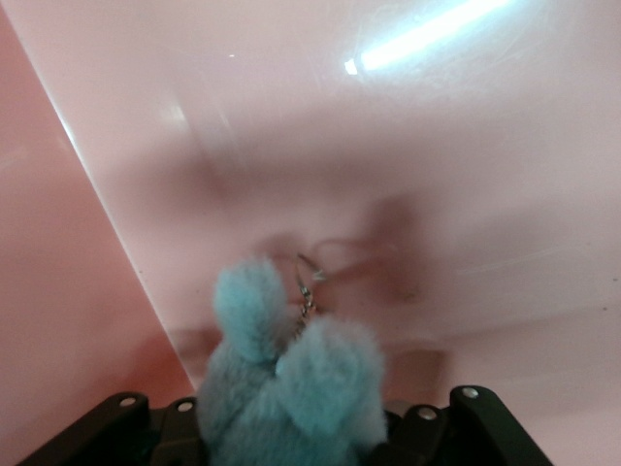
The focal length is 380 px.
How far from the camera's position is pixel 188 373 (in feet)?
0.618

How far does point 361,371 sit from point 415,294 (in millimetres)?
56

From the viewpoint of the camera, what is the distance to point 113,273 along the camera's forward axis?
0.531ft

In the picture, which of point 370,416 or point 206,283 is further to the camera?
point 206,283

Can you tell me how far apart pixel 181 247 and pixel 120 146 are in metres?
0.047

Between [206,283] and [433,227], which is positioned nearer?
[433,227]

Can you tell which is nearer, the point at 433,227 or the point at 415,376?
the point at 433,227

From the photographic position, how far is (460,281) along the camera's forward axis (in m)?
0.143

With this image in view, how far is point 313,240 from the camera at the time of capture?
14.8 centimetres

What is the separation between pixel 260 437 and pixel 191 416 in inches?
0.94

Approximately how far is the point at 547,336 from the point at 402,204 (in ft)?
0.255

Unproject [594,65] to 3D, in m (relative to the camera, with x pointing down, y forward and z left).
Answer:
(-0.050, 0.110, -0.083)

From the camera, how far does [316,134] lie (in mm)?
133

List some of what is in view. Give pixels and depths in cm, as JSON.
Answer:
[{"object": "light-blue plush toy", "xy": [291, 389], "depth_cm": 9.9}, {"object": "small metal clasp", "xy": [309, 287], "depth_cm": 15.7}]

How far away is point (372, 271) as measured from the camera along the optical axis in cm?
14.8

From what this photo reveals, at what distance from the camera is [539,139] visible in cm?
12.0

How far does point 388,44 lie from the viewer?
119 mm

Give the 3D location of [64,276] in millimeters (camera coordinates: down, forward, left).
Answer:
(16, 142, 95)
